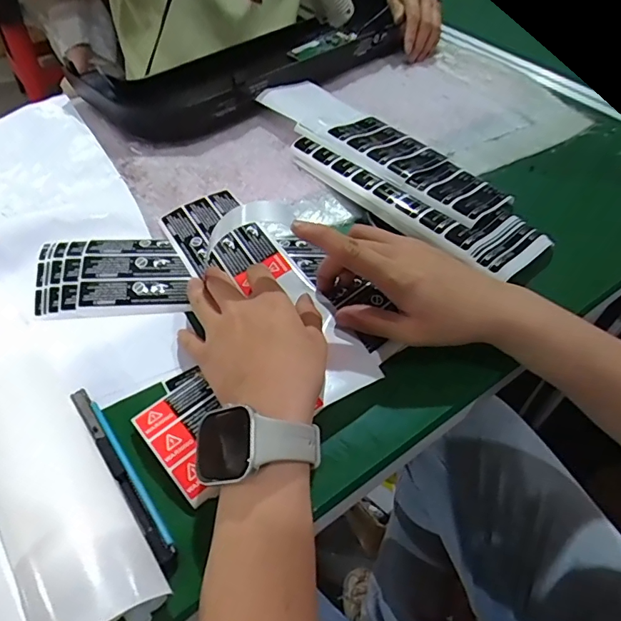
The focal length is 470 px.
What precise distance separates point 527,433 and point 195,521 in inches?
15.22

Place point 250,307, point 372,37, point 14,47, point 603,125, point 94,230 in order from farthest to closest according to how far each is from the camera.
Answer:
point 14,47
point 372,37
point 603,125
point 94,230
point 250,307

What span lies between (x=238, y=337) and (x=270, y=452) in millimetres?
82

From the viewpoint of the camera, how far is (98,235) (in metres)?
0.418

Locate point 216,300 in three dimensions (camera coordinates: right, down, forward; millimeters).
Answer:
(-67, -7, 337)

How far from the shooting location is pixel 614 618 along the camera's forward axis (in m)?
0.400

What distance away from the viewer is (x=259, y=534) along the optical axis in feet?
0.777

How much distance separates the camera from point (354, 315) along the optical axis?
341 millimetres

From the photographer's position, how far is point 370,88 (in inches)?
24.69

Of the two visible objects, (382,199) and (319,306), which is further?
(382,199)

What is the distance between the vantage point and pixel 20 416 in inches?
12.24

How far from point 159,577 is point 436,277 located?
24.4 cm

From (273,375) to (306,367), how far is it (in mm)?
21

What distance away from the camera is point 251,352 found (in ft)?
0.947

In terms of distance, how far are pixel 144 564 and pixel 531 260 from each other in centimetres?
36.1

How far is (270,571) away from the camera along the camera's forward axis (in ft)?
0.764

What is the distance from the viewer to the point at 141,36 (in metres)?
0.821

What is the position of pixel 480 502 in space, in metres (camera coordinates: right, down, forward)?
(0.175, 0.199, 0.486)

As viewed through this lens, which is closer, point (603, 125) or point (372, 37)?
point (603, 125)

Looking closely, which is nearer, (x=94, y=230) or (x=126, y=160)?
(x=94, y=230)

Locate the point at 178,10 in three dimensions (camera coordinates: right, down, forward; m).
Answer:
(-0.217, -0.493, 0.772)

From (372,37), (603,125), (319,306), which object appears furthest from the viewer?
(372,37)

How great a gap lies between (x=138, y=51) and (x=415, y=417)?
83.2cm
